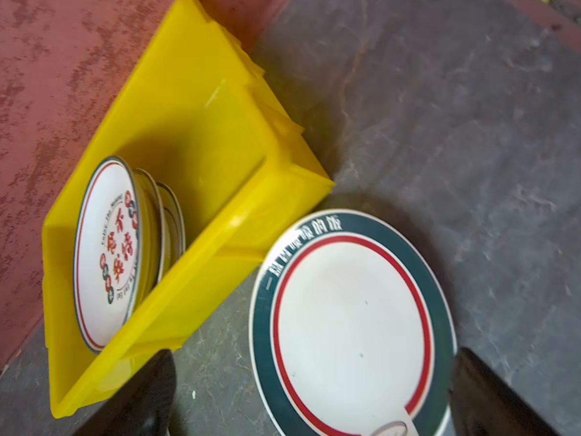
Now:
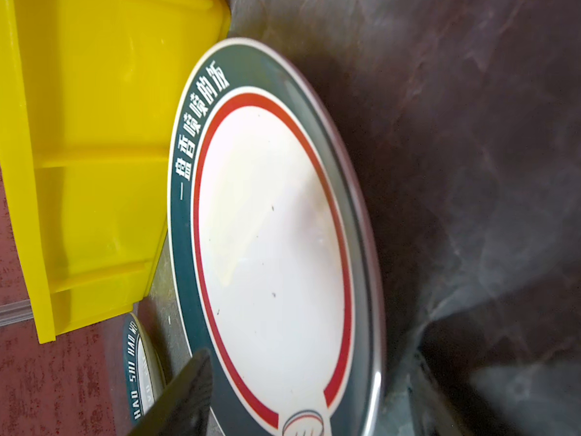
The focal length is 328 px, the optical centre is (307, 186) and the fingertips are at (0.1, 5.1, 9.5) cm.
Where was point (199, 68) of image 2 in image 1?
[319, 215]
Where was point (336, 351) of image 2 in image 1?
[416, 380]
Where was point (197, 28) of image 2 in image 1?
[317, 191]
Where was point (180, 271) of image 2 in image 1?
[258, 343]
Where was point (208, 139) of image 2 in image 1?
[307, 253]
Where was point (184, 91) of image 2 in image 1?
[298, 223]
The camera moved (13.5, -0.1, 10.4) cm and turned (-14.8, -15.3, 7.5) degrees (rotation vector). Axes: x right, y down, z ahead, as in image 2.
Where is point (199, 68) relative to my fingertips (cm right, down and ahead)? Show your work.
In image 1: (319, 215)
Lens distortion: small
With the camera's turn undone = (319, 215) rotated by (14.8, 15.3, -7.5) degrees = (409, 121)
Parallax in x = 409 − 199 = 210 px
Pixels from centre = 409 − 307 = 102 px
Depth = (focal length × move right − pixels from centre × move ahead) / parallax = (328 × 13.5 − 102 × 10.4) / 210 = (4428 − 1060.8) / 210 = 3367.2 / 210 = 16.0 cm
Right of the camera ≈ -5.3 cm
Down from the camera ≈ -5.3 cm
Offset = (right, down, depth) − fingertips = (-5.3, -5.3, 16.0) − (0.1, 5.1, 9.5) = (-5.4, -10.4, 6.5) cm
Is that point where the fingertips would close? no
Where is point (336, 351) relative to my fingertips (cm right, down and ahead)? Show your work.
In image 1: (416, 380)
Lens distortion: small
With the camera's turn undone = (416, 380) rotated by (14.8, 15.3, -7.5) degrees = (527, 275)
Parallax in x = 527 − 336 = 191 px
Pixels from centre = 527 − 307 = 220 px
Depth = (focal length × move right − pixels from centre × move ahead) / parallax = (328 × 13.5 − 220 × 10.4) / 191 = (4428 − 2288) / 191 = 2140 / 191 = 11.2 cm
Right of the camera ≈ 1.0 cm
Down from the camera ≈ 5.3 cm
Offset = (right, down, depth) − fingertips = (1.0, 5.3, 11.2) − (0.1, 5.1, 9.5) = (0.9, 0.2, 1.7) cm
Is that point where the fingertips would close? maybe
